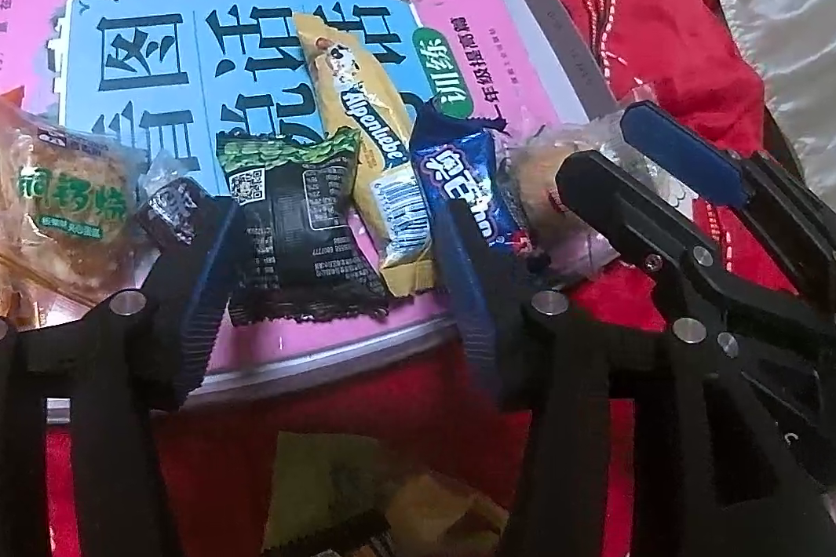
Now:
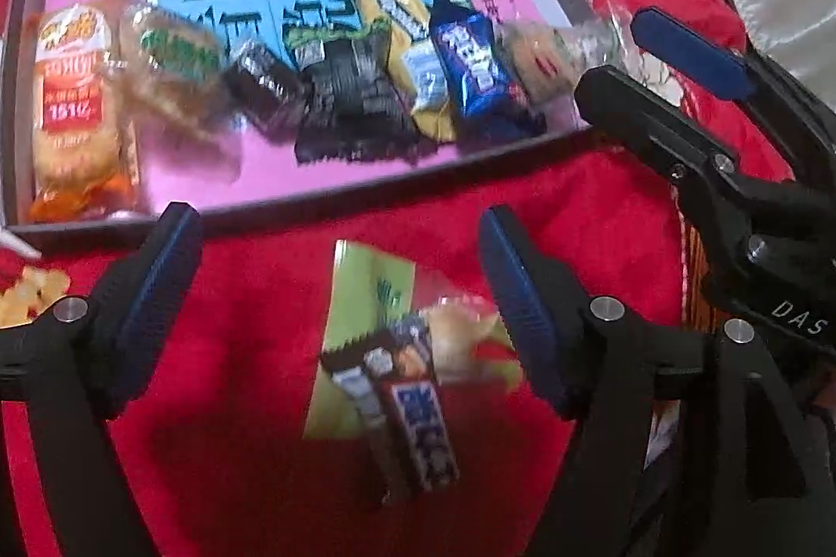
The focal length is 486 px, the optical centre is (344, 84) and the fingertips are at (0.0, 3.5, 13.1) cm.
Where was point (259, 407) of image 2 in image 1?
out of view
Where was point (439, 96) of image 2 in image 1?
[418, 243]
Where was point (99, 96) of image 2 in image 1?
out of view
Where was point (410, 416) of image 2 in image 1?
out of view
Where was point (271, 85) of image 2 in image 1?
[191, 241]
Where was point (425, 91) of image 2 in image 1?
[399, 236]
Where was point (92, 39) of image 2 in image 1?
out of view
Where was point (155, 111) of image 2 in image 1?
[44, 271]
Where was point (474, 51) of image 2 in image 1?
[468, 187]
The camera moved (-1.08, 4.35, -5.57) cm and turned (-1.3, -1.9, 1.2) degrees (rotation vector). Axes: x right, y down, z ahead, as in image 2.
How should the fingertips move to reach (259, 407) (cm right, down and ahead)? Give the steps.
In image 1: out of view, so can't triangulate
Estimated depth ≈ 14.6 cm
Right of the camera ≈ -3.1 cm
Down from the camera ≈ 11.7 cm
Offset = (right, down, depth) − fingertips = (-3.1, 11.7, 14.6) − (0.0, 3.5, 13.1) = (-3.1, 8.2, 1.5) cm
Would closing now pinch that exact spot? no
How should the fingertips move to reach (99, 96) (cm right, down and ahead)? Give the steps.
In image 1: out of view, so can't triangulate
Estimated depth ≈ 16.9 cm
Right of the camera ≈ -9.4 cm
Down from the camera ≈ 0.4 cm
Offset = (right, down, depth) − fingertips = (-9.4, 0.4, 16.9) − (0.0, 3.5, 13.1) = (-9.4, -3.1, 3.8) cm
Would closing now pinch that exact spot? no
